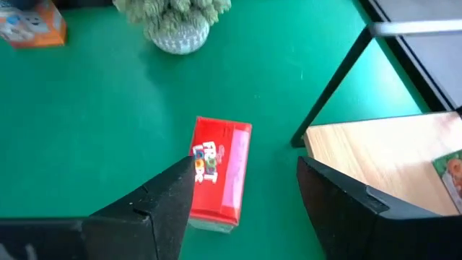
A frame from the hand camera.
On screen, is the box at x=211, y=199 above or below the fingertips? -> The box at x=211, y=199 appears below the fingertips in the picture.
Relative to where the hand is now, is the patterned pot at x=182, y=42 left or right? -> Left.
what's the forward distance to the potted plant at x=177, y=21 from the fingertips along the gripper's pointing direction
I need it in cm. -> That'd be 21.0cm.
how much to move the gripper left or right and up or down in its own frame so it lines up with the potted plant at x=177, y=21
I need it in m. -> Go 0.074m to the left and 0.078m up.
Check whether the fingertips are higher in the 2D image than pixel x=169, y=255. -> Yes.
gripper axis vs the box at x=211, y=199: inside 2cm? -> No
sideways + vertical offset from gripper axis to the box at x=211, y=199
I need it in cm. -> Go 2.2cm to the left and 3.1cm down.
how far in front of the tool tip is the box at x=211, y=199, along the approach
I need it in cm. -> Roughly 1.8cm.
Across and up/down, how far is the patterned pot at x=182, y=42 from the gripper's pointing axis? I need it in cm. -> Move 7.7cm to the left and 5.4cm up.
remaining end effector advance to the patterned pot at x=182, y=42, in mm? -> The patterned pot at x=182, y=42: 249mm.
